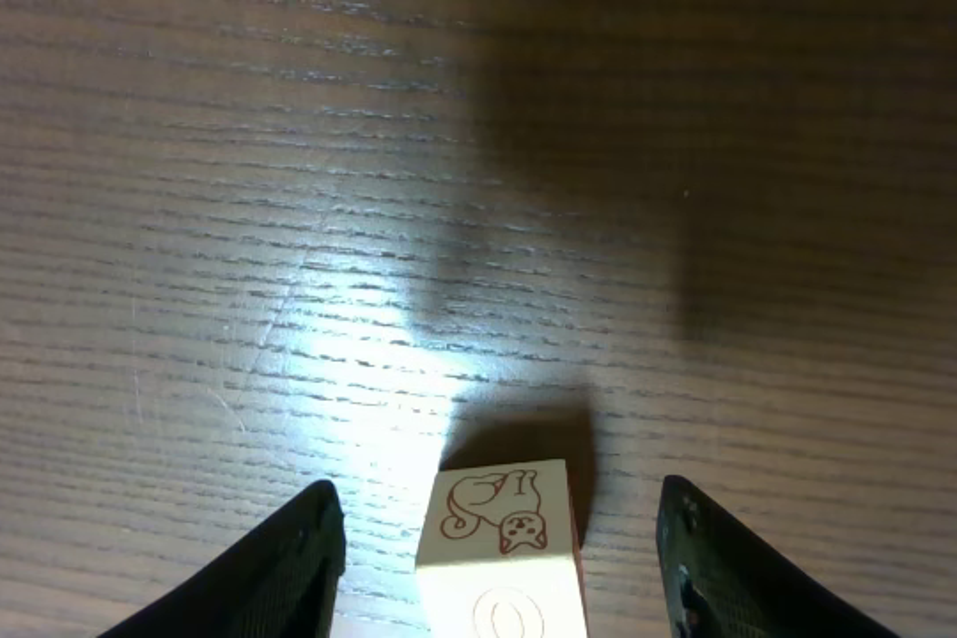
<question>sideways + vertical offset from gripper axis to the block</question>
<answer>Right: 0.002 m, down: 0.011 m</answer>
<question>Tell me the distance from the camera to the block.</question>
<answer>0.103 m</answer>
